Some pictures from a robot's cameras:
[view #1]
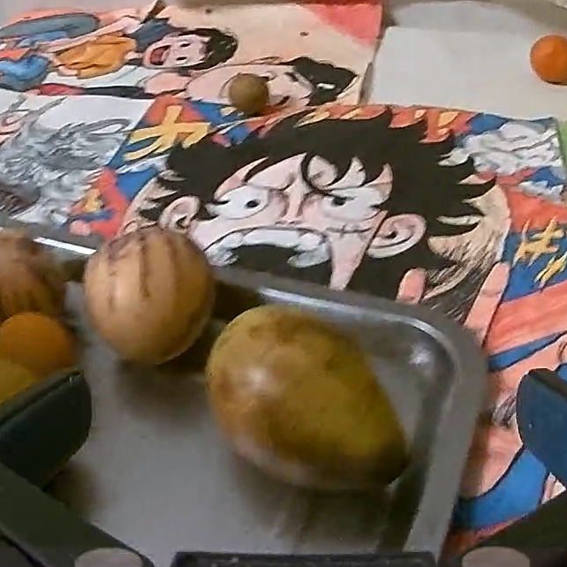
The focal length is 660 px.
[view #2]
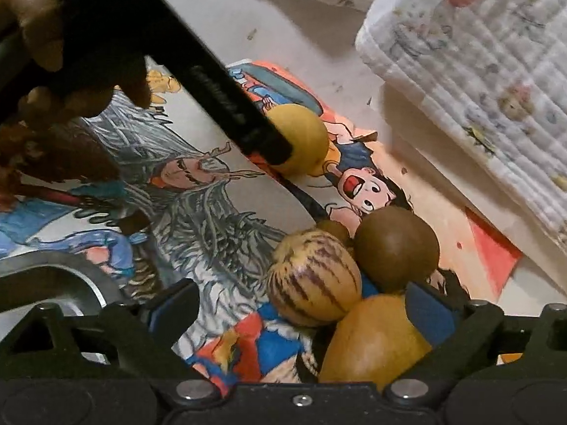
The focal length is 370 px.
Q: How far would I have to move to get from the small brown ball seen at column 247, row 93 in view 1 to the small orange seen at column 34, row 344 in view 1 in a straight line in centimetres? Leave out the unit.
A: 23.7
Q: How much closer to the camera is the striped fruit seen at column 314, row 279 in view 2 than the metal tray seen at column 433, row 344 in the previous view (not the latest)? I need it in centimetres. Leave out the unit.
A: 7.2
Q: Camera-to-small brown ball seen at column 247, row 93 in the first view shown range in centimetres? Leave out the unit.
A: 42.6
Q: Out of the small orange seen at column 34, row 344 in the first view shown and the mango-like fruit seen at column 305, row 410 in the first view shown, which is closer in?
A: mango-like fruit
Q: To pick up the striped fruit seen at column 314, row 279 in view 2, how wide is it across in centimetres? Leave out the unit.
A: 5.1
